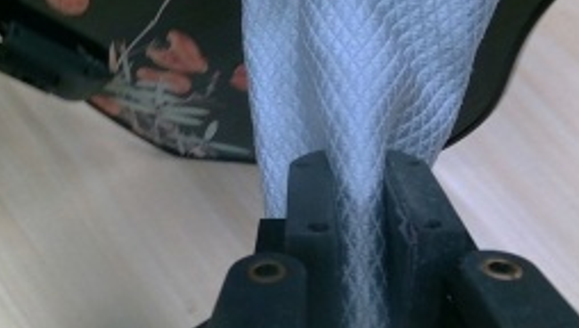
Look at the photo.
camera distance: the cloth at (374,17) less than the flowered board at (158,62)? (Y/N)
Y
